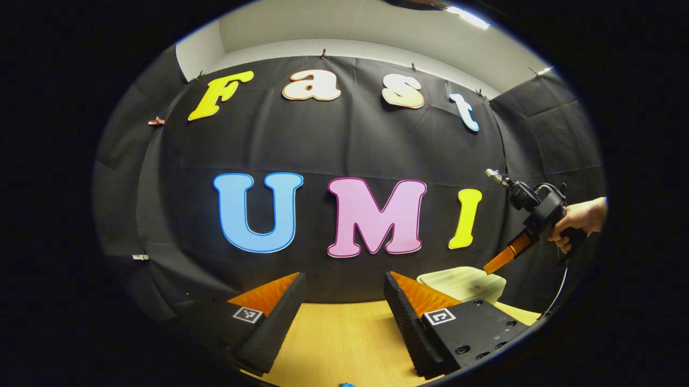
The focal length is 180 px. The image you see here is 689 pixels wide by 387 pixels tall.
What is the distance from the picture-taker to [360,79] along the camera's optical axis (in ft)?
1.965

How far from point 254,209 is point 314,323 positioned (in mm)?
532

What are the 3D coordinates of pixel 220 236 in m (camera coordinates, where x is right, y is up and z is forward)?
(-0.490, -0.170, 0.535)

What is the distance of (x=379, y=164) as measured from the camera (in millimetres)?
596

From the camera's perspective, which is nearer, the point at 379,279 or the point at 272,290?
the point at 272,290

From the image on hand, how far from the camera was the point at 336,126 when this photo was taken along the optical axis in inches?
22.91

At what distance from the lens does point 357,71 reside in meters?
0.598

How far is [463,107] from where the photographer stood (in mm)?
635

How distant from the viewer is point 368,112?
0.593 m

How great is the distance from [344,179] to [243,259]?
1.749 ft

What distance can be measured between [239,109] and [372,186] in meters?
0.657

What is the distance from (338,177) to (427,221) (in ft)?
1.286

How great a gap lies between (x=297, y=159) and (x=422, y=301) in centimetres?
58.0

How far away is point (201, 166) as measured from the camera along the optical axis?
51.6 cm

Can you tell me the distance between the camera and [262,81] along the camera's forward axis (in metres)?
0.546

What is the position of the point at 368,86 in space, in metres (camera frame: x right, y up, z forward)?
(0.104, 0.554, 0.601)

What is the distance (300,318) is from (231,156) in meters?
0.757

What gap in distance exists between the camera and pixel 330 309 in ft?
1.941

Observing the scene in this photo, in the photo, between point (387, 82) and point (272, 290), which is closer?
point (272, 290)

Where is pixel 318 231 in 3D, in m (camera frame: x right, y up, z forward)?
(-0.093, -0.131, 0.583)
